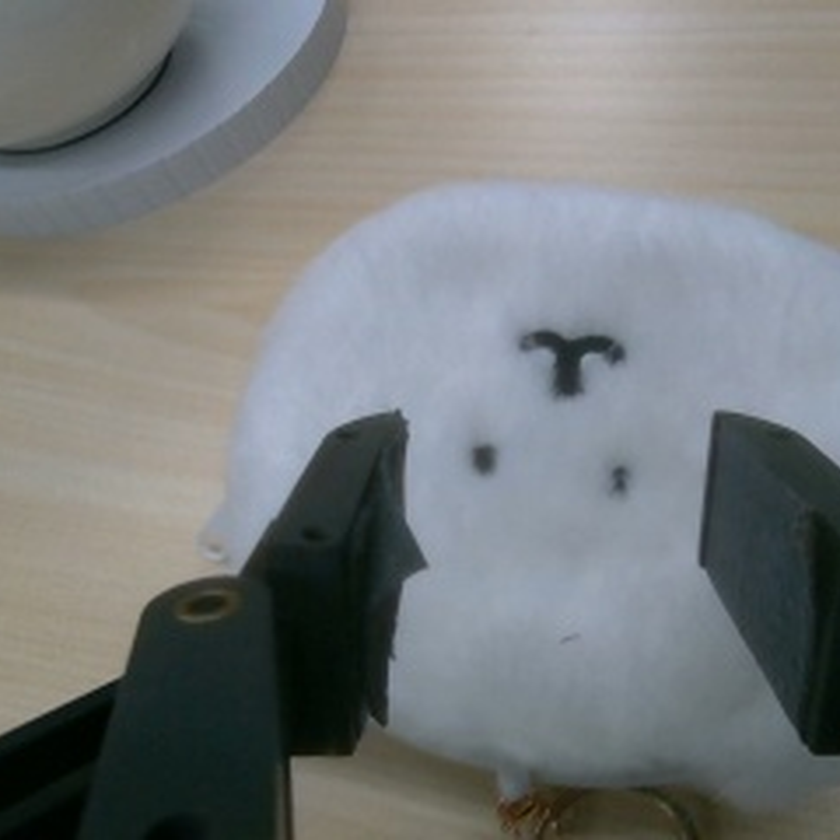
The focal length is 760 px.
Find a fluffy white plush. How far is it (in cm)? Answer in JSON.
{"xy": [575, 677], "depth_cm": 13.4}
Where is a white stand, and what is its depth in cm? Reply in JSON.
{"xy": [257, 47], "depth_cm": 24.5}
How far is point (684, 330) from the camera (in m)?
0.167
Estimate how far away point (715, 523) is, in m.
0.105
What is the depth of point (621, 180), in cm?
20.8
